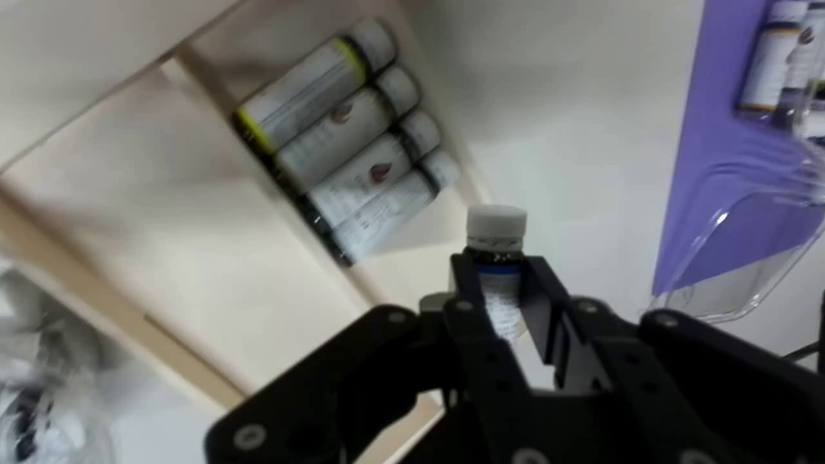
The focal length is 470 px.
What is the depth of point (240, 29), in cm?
20.8
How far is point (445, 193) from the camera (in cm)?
28.5
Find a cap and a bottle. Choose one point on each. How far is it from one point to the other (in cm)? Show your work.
Cap: at (497, 222), depth ≈ 17.4 cm
Bottle: at (500, 293), depth ≈ 16.8 cm
Gap across the image ≈ 2.5 cm
Depth gap = 17.4 - 16.8 = 0.6 cm
Total distance = √(gap across the image² + depth gap²) = √(2.5² + 0.6²) = 2.6 cm
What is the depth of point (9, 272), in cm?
19.8
